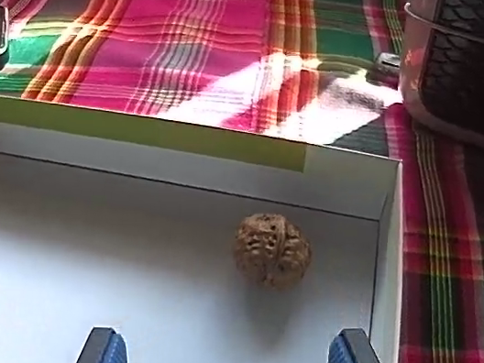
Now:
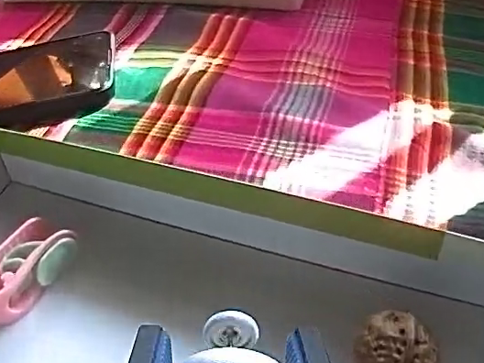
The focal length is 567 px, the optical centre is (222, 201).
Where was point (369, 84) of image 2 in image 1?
[243, 41]
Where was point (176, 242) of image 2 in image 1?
[68, 177]
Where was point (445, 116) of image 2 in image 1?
[312, 65]
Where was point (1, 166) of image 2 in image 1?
out of view
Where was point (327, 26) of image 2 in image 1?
out of view
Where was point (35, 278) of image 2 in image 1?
out of view
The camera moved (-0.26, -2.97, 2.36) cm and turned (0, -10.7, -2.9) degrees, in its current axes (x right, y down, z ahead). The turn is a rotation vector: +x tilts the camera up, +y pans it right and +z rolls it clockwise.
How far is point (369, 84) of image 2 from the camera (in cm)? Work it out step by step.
Match in image 1: (243, 41)
Lens distortion: too large to triangulate
Depth ~ 30.4 cm
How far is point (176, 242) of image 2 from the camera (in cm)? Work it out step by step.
Match in image 1: (68, 177)
Lens distortion: too large to triangulate
Depth ~ 23.3 cm
